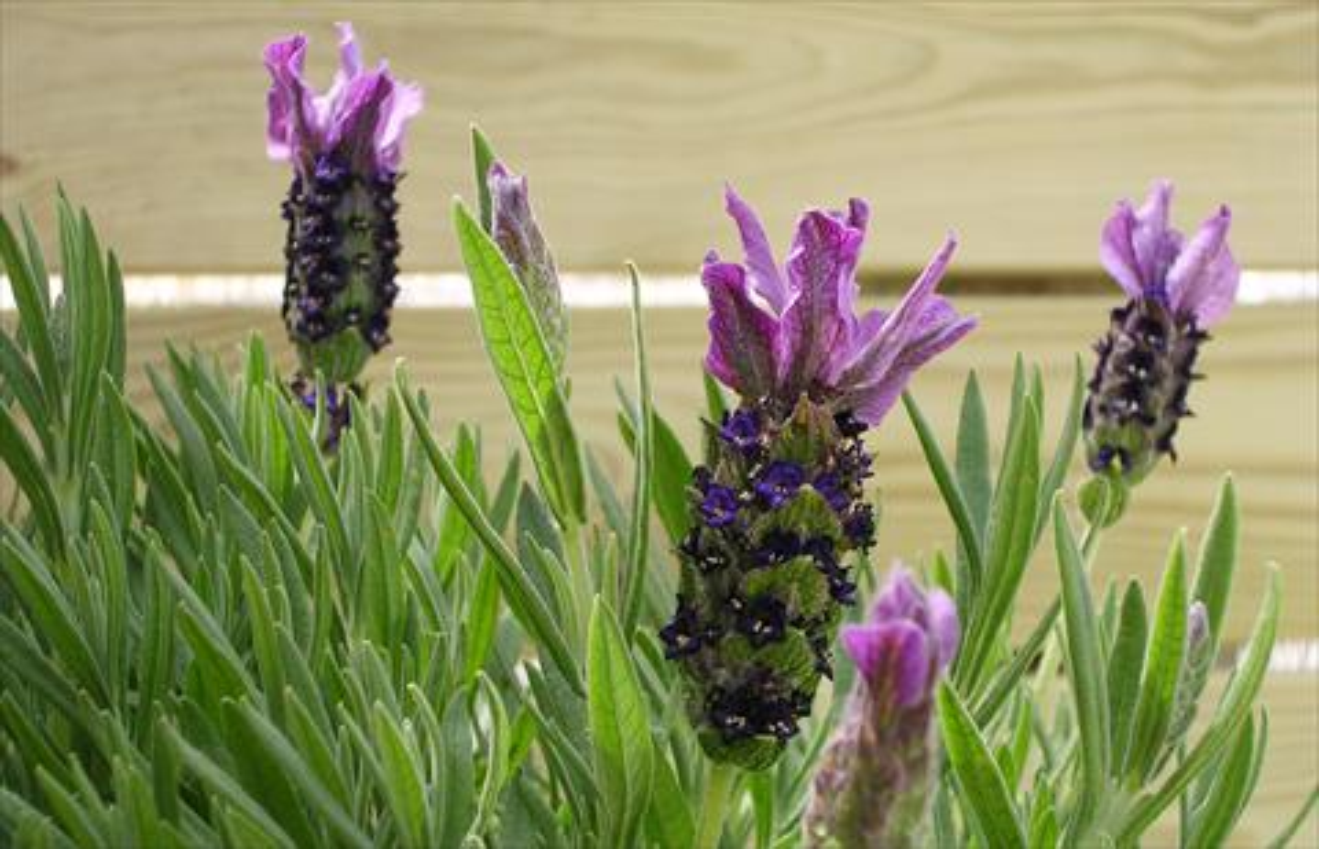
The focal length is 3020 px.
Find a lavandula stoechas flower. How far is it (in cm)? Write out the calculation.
Location: (790, 471)
Edge pixels: (735, 762), (855, 201)
Apparent span = √((855 - 735)² + (762 - 201)²) = 574 px
True span ≈ 5.1 cm
Distance = focal length · true span / apparent span = 3020 · 5.1 / 574 = 26.8 cm
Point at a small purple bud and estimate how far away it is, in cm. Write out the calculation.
Location: (886, 723)
Edge pixels: (855, 844), (913, 581)
Apparent span = √((913 - 855)² + (844 - 581)²) = 269 px
True span ≈ 2.1 cm
Distance = focal length · true span / apparent span = 3020 · 2.1 / 269 = 23.6 cm
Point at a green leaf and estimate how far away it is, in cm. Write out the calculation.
Location: (641, 471)
Edge pixels: (630, 633), (636, 267)
Apparent span = √((636 - 630)² + (633 - 267)²) = 366 px
True span ≈ 3.6 cm
Distance = focal length · true span / apparent span = 3020 · 3.6 / 366 = 29.7 cm
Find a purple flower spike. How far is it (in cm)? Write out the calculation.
Location: (339, 201)
Edge pixels: (339, 26), (342, 380)
Apparent span = √((342 - 339)² + (380 - 26)²) = 354 px
True span ≈ 4.3 cm
Distance = focal length · true span / apparent span = 3020 · 4.3 / 354 = 36.7 cm
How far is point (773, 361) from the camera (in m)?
0.27
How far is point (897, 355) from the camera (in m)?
0.27
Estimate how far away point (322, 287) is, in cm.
36.7
